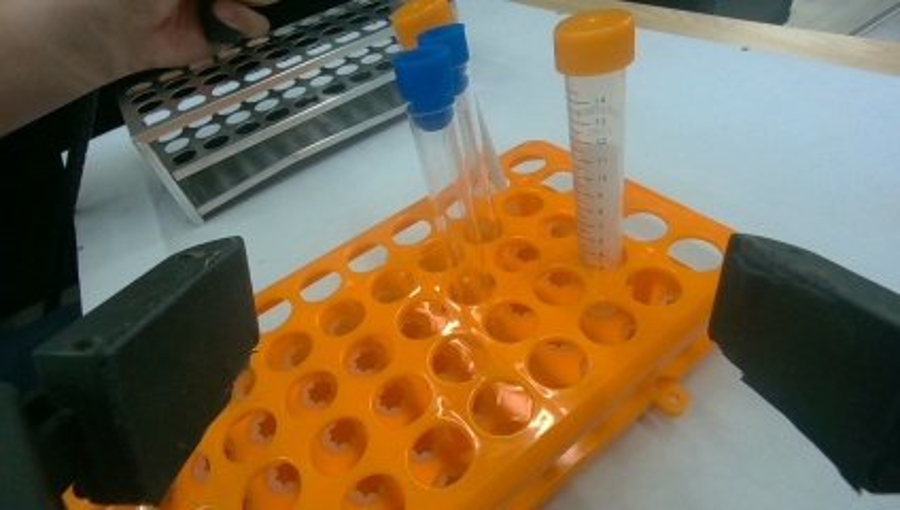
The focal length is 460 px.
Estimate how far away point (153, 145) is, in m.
0.288
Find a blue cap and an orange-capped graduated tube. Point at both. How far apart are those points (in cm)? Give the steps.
Blue cap: at (423, 71), depth ≈ 12.2 cm
Orange-capped graduated tube: at (591, 37), depth ≈ 11.6 cm
Offset in the image plane ≈ 4.3 cm
Depth offset = 12.2 - 11.6 = 0.6 cm
Total distance = sqrt(offset in the image plane^2 + depth offset^2) = sqrt(4.3^2 + 0.6^2) = 4.3 cm
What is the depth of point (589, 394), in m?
0.135
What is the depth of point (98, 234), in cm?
34.3
